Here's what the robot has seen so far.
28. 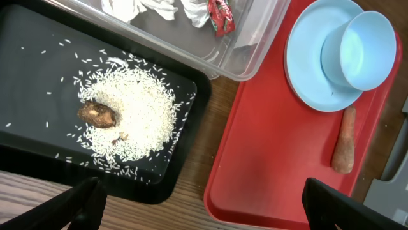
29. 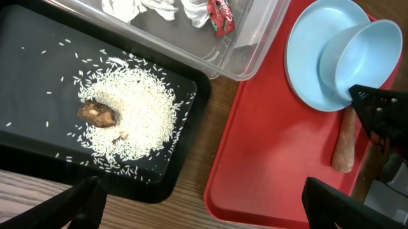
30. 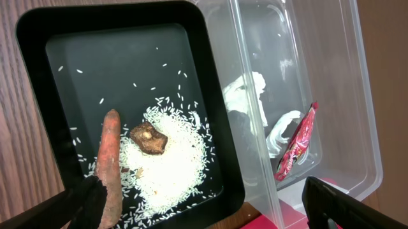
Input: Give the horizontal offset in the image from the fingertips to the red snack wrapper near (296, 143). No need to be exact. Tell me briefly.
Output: 137 mm to the right, roughly.
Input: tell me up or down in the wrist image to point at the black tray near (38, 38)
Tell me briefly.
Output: Up, in its own frame.
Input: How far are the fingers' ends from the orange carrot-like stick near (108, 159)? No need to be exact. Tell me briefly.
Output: About 154 mm.
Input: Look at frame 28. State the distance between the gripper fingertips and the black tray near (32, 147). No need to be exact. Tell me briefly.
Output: My estimate: 271 mm.
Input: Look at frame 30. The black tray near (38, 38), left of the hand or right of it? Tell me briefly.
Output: The answer is left.
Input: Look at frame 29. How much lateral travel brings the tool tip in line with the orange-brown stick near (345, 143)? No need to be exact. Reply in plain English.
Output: Roughly 255 mm to the right for the orange-brown stick near (345, 143).
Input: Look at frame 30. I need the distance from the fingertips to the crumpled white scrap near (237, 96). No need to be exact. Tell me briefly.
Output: Distance is 202 mm.
